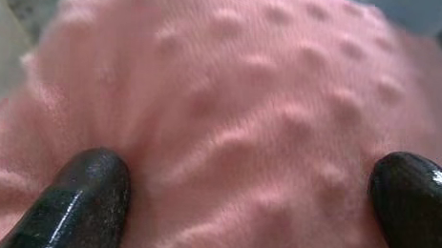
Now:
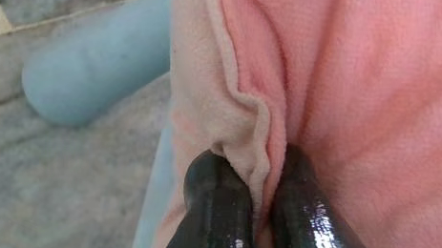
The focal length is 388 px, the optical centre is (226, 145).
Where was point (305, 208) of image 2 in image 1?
on the gripper
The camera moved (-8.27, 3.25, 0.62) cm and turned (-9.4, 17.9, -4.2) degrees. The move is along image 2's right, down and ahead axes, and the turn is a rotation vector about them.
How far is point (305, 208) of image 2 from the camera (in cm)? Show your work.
Same point in image 1: it moves with the camera, so can't triangulate
Estimated depth ≈ 6.9 cm
